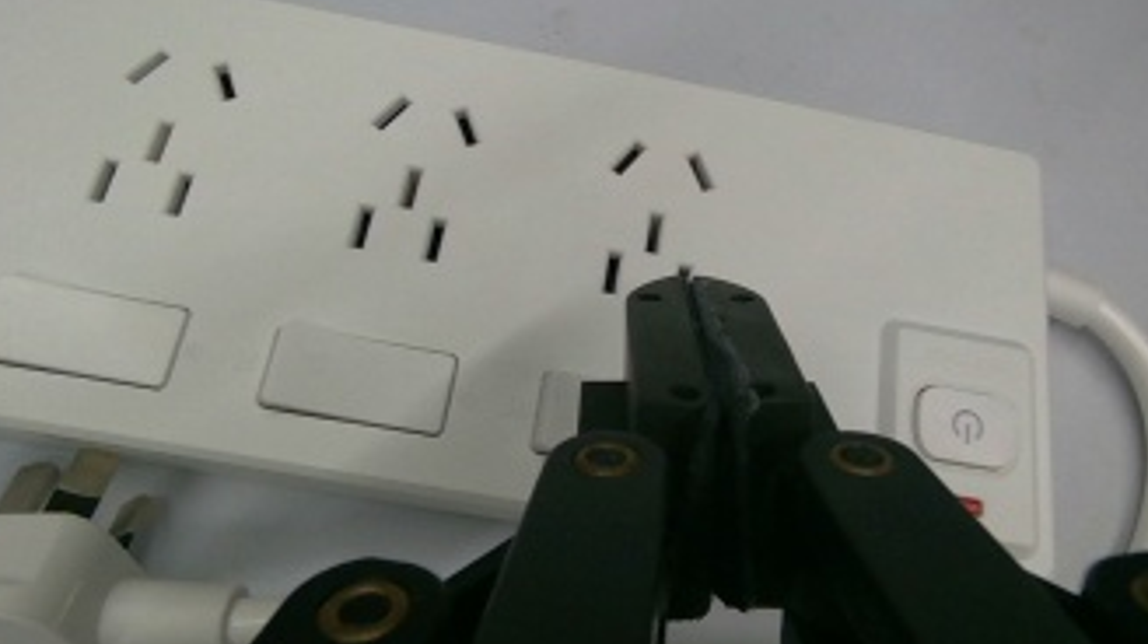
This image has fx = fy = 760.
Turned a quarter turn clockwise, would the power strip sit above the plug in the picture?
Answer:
no
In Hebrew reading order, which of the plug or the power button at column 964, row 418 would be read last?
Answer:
the plug
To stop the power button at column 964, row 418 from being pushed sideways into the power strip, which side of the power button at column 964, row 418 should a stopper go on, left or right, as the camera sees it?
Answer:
left
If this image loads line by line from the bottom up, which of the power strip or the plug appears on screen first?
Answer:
the plug
